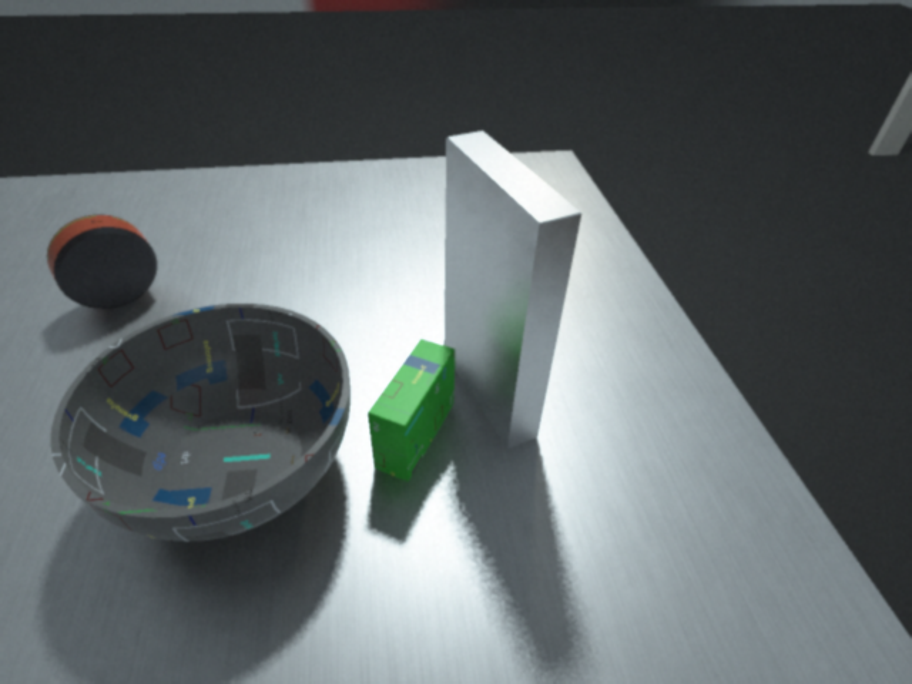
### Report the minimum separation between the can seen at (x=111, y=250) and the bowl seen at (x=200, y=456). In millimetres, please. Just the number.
147

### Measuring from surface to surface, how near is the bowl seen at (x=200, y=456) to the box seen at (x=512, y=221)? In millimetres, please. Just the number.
100

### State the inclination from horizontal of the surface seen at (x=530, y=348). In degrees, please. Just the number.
90

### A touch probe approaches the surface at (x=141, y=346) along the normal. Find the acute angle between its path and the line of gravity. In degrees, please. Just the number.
86

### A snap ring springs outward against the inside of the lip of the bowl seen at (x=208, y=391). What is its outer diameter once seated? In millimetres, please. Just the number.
174

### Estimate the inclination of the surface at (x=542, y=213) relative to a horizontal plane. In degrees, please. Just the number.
1

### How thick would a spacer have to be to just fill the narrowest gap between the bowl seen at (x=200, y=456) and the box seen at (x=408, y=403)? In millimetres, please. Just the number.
11

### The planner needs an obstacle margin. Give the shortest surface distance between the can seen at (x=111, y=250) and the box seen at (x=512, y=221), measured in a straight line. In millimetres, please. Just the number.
291

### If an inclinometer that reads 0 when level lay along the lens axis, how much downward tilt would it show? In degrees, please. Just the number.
43

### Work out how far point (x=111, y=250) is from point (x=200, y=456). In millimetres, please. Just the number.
228

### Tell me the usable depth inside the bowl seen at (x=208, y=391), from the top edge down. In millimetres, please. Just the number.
75

